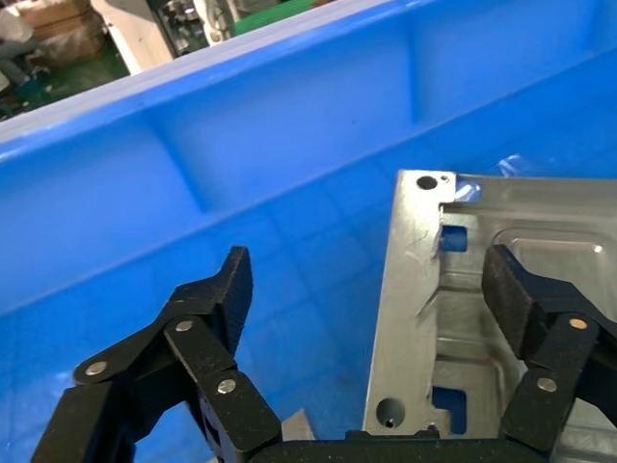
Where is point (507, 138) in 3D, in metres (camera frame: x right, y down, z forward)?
(0.114, -0.053, 0.233)

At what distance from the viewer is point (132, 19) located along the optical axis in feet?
5.79

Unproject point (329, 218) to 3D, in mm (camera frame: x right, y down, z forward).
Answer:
(11, -7, 224)

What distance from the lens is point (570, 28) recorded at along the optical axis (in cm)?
23.8

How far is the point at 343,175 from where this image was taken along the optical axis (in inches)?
9.41

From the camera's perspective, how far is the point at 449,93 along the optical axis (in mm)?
236

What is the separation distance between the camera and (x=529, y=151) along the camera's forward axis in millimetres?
223

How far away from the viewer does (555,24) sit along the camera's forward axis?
23.1 cm

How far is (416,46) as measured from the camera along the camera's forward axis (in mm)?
208

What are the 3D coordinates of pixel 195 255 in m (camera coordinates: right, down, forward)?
(-0.059, 0.013, 0.225)

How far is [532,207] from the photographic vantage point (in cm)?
17.8

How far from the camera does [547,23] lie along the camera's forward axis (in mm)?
228
